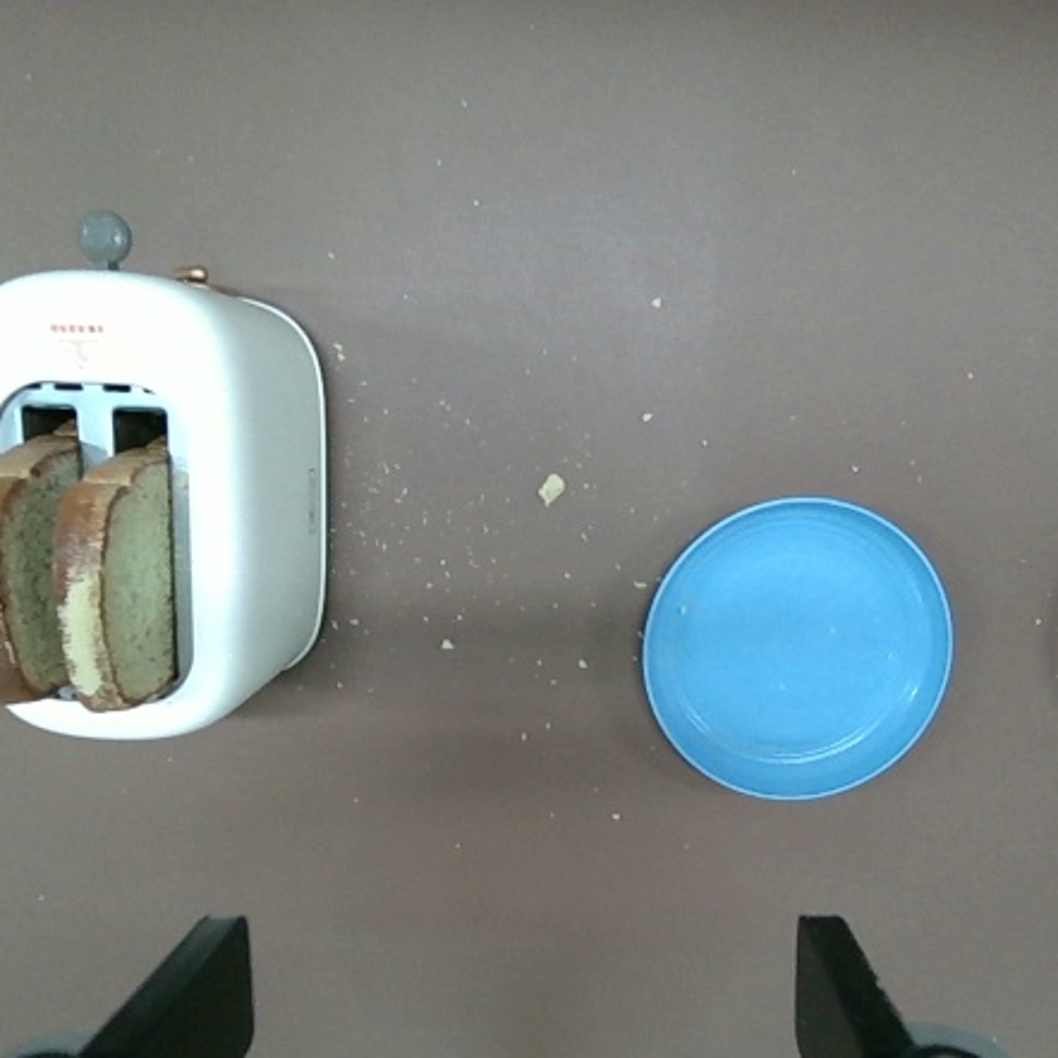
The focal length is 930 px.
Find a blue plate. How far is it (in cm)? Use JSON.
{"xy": [798, 652], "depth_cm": 60.9}
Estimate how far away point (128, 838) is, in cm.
62.9
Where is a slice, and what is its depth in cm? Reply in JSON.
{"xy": [116, 513], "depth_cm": 37.5}
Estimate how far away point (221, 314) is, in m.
0.436
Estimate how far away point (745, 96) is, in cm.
55.1
